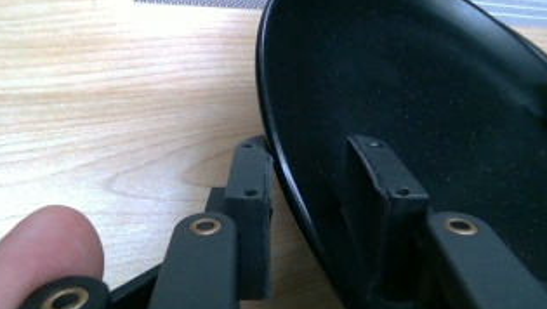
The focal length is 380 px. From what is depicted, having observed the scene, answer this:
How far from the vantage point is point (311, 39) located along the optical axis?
16.0cm

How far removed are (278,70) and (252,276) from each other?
0.075 m

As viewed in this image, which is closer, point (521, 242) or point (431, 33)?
point (521, 242)

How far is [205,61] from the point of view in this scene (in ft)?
0.615

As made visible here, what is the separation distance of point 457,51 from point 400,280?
0.173m

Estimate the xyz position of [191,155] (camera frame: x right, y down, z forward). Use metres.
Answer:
(-0.035, 0.000, 0.160)

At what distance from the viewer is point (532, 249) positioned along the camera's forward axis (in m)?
0.167

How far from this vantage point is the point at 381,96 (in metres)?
0.177

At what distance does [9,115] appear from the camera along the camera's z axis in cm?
14.2

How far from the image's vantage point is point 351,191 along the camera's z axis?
0.335ft

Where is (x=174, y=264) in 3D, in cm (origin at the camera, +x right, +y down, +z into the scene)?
(-1.6, 1.8, 6.1)

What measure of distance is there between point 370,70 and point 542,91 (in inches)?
4.27

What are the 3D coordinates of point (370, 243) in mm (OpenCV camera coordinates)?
(22, 20, 84)

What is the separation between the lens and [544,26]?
352 mm

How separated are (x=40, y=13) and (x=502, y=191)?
23.1 centimetres

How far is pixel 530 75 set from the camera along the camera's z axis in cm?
21.0

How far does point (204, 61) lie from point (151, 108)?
0.039m

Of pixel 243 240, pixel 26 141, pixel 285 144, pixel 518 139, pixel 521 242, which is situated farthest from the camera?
pixel 518 139

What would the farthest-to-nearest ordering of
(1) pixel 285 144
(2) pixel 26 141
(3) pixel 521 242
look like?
(3) pixel 521 242, (2) pixel 26 141, (1) pixel 285 144

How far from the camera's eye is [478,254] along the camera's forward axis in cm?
6.2

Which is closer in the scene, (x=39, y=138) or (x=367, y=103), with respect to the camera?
(x=39, y=138)

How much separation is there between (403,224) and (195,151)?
0.105 m

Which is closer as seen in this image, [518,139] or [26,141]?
[26,141]
